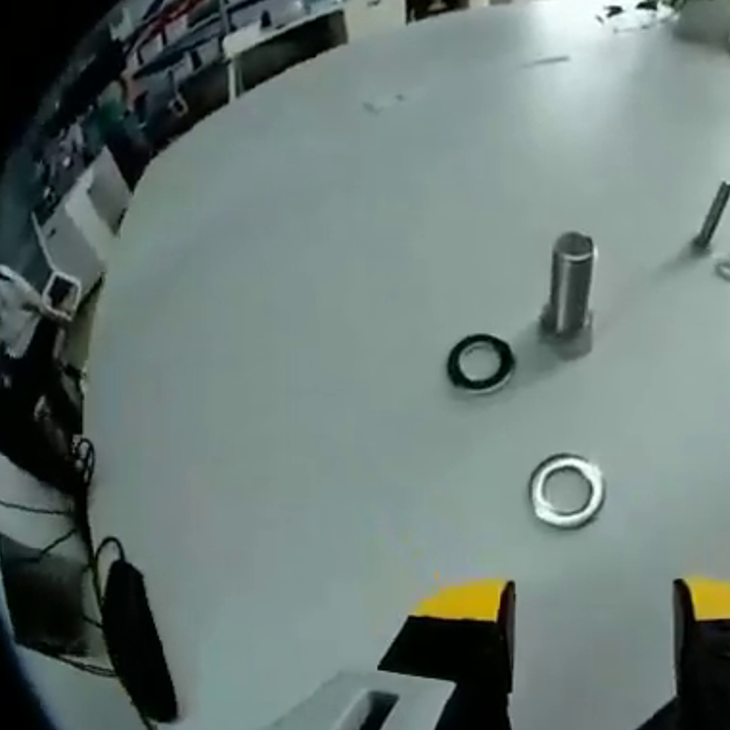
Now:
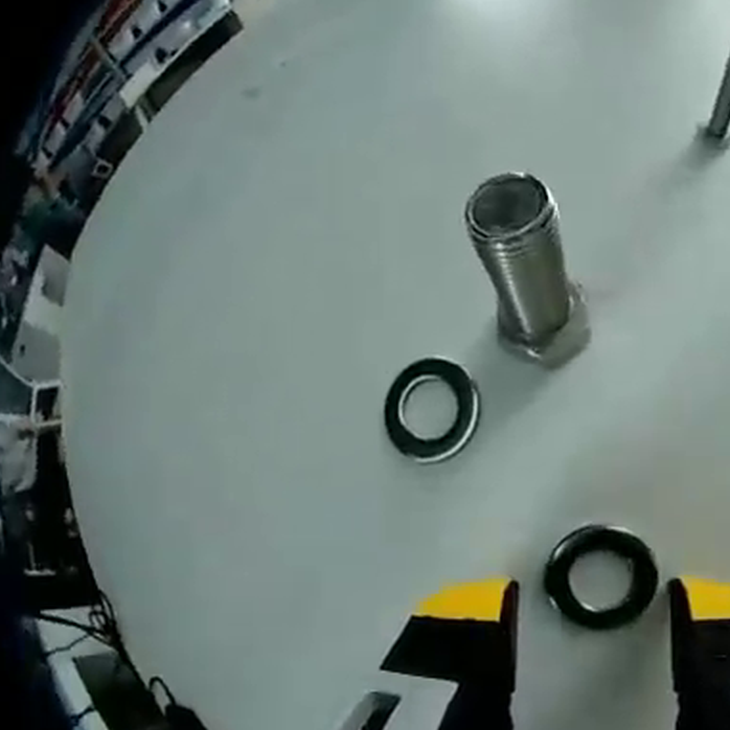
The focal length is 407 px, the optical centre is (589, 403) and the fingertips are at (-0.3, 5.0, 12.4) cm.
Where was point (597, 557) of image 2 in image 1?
[566, 476]
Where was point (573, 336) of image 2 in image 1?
[581, 344]
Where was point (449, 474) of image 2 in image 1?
[484, 407]
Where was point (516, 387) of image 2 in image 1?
[540, 365]
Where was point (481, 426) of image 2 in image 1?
[512, 381]
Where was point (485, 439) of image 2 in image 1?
[514, 390]
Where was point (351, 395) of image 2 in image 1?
[424, 342]
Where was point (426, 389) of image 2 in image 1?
[481, 351]
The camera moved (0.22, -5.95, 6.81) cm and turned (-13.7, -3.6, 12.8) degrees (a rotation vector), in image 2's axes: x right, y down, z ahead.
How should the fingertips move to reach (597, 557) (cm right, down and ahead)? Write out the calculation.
Same point in image 1: (566, 476)
Lens distortion: small
With the camera's turn undone = (566, 476) rotated by (13.7, 3.6, -12.8) degrees = (597, 379)
Parallax in y = 379 - 557 = -178 px
Pixels from centre = 379 - 403 = -24 px
Depth = (focal length * move down - pixels from centre * move ahead) / parallax = (407 * (-5.95) - (-24) * 6.81) / (-178) = (-2421.65 - (-163.44)) / (-178) = -2258.21 / (-178) = 12.7 cm
Right of the camera ≈ 0.3 cm
Down from the camera ≈ 5.0 cm
From the fingertips = (right, down, depth) - fingertips = (0.3, 5.0, 12.7) - (-0.3, 5.0, 12.4) = (0.6, 0.0, 0.3) cm
Would the fingertips close on that exact spot? yes
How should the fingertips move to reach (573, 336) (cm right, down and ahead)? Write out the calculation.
Same point in image 1: (581, 344)
Lens distortion: small
With the camera's turn undone = (581, 344) rotated by (13.7, 3.6, -12.8) degrees = (582, 240)
Parallax in y = 240 - 336 = -96 px
Pixels from centre = 240 - 403 = -163 px
Depth = (focal length * move down - pixels from centre * move ahead) / parallax = (407 * (-5.95) - (-163) * 6.81) / (-96) = (-2421.65 - (-1110.03)) / (-96) = -1311.62 / (-96) = 13.7 cm
Right of the camera = (x - centre x) * depth / focal length = (573 - 589) * 13.7 / 407 = -0.5 cm
Down from the camera = (y - centre y) * depth / focal length = (336 - 403) * 13.7 / 407 = -2.3 cm
From the fingertips = (right, down, depth) - fingertips = (-0.5, -2.3, 13.7) - (-0.3, 5.0, 12.4) = (-0.2, -7.3, 1.3) cm
Would the fingertips close on that exact spot? no
